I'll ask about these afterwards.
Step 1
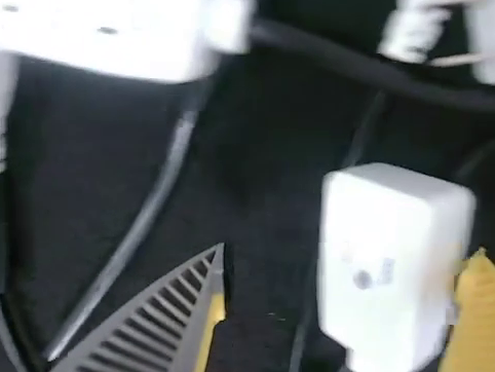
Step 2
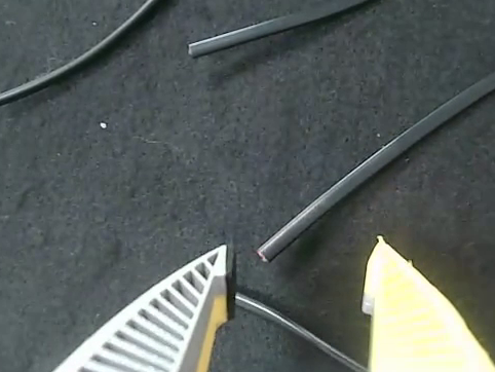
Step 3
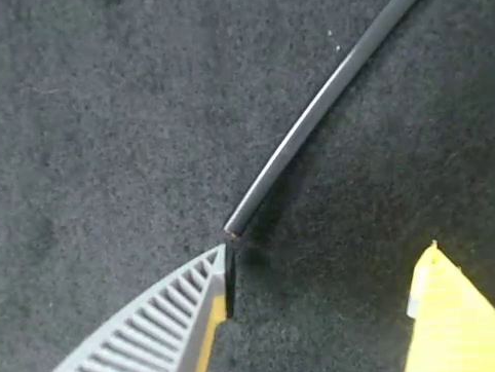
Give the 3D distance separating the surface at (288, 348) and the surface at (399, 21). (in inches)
Approximately 4 in.
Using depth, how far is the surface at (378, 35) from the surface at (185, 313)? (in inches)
Approximately 3 in.
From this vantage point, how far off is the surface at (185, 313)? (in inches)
Approximately 4 in.
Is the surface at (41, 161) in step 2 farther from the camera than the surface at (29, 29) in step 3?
Yes.
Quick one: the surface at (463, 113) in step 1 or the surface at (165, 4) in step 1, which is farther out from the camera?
The surface at (463, 113) in step 1.
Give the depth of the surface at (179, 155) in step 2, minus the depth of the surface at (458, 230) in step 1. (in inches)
2 in.
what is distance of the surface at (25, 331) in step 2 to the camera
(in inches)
Approximately 6 in.
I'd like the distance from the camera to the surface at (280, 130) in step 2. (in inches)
Approximately 6 in.
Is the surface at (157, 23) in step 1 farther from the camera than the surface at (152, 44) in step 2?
No.
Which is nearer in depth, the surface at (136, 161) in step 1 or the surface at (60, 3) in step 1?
The surface at (60, 3) in step 1.
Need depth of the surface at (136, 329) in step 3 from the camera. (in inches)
Approximately 4 in.
